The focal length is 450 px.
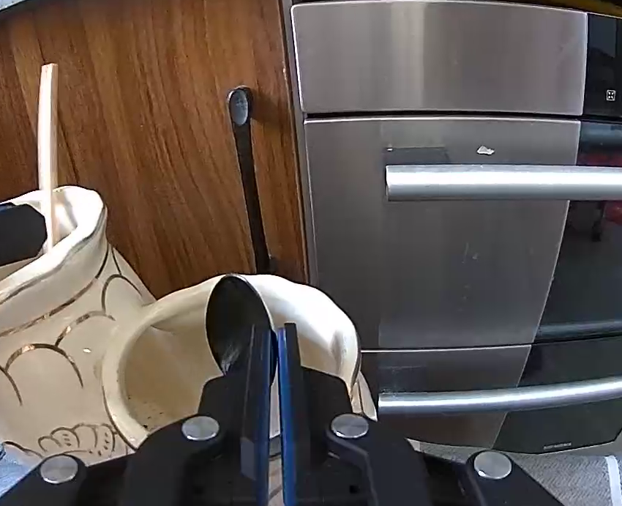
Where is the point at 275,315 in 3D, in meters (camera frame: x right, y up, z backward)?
(-0.012, -0.022, -0.156)

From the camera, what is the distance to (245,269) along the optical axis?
36.2 cm

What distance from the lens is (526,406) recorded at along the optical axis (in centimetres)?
36.7

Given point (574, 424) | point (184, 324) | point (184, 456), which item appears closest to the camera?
point (184, 456)

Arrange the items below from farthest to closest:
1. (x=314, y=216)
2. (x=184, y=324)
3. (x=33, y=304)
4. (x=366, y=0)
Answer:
(x=314, y=216), (x=366, y=0), (x=184, y=324), (x=33, y=304)

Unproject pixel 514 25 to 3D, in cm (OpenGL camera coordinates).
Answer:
(13.4, 14.1, -24.0)

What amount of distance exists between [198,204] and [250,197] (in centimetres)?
5.4

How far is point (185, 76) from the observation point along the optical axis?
27.9 centimetres

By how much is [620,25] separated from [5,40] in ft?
1.500

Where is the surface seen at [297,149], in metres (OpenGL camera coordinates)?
(-0.009, 0.072, -0.309)

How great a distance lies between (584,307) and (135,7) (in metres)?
0.438

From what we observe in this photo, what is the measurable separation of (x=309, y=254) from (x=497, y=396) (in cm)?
21.5

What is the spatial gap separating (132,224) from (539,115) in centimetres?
32.3

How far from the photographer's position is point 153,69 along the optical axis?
0.277m

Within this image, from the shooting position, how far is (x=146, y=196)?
33.3 centimetres

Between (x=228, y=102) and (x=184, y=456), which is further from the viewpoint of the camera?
(x=228, y=102)

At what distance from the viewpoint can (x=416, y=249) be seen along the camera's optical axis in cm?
33.8

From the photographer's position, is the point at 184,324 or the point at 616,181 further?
the point at 616,181

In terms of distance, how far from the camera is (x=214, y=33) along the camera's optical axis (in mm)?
262

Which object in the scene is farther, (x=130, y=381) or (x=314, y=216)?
(x=314, y=216)

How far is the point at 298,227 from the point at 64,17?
0.779 feet

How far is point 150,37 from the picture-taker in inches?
10.41

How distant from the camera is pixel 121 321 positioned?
14.5 centimetres
